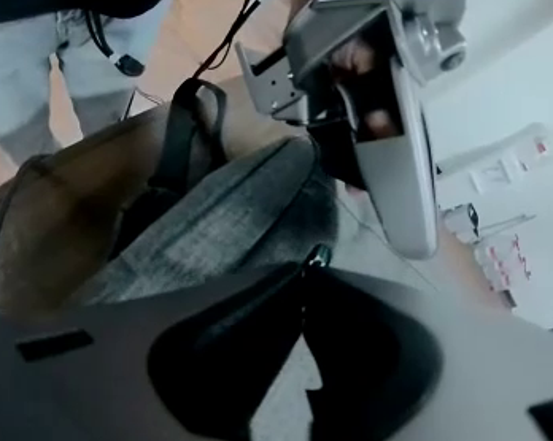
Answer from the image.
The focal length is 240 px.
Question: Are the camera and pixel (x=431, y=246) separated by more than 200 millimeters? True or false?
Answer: false

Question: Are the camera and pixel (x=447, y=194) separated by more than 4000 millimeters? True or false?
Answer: false

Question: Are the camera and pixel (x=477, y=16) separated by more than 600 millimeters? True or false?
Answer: true

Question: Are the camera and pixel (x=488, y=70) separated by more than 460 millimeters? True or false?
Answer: true

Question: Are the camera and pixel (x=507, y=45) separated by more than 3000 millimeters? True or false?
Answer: false

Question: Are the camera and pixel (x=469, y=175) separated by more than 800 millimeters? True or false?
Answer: true

